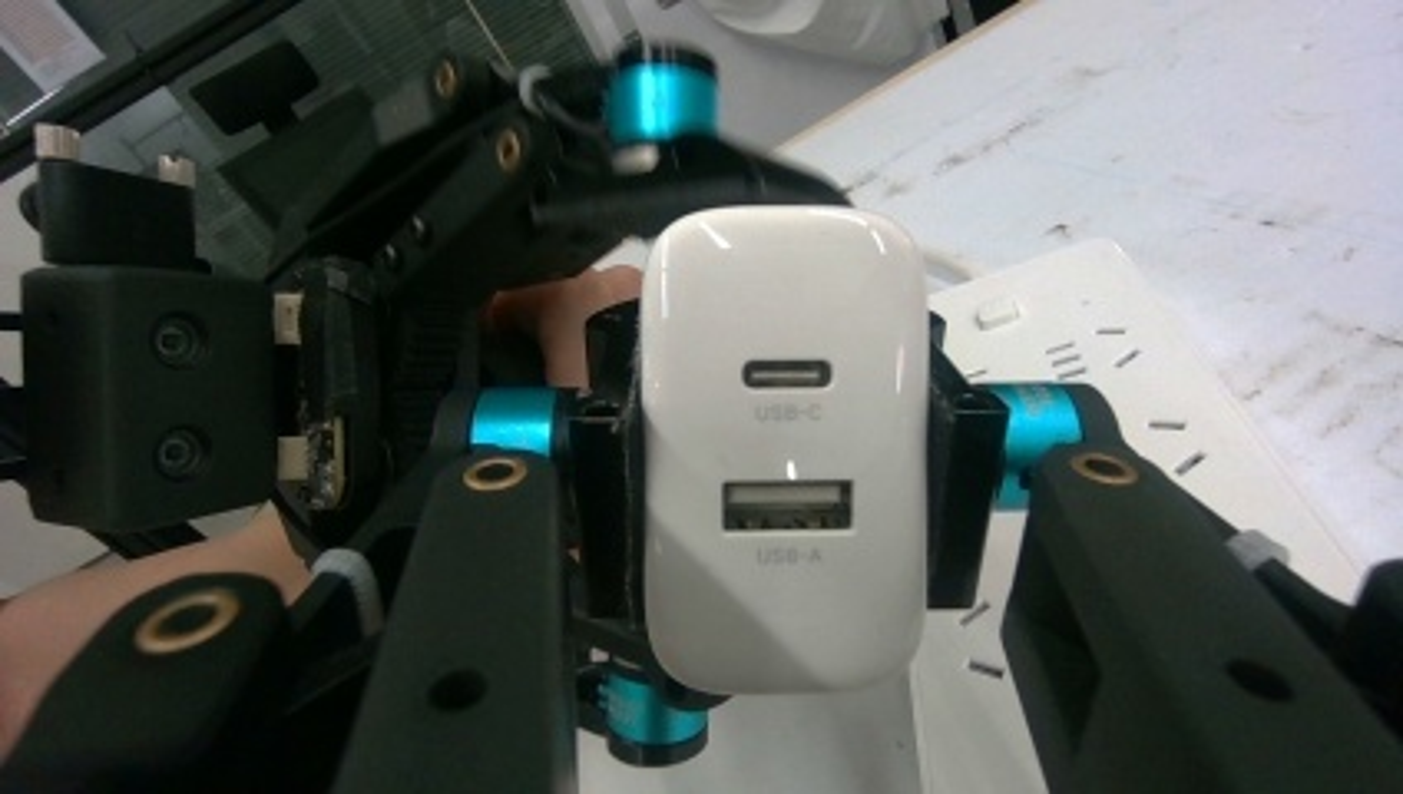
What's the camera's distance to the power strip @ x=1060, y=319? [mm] The power strip @ x=1060, y=319 sits about 220 mm away.
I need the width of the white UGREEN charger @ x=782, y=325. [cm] Close to 3.4 cm.
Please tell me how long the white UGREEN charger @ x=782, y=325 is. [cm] Roughly 5.8 cm.
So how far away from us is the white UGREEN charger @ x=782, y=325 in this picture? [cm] 8.9 cm.
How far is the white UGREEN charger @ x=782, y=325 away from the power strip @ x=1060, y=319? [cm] About 16.6 cm.
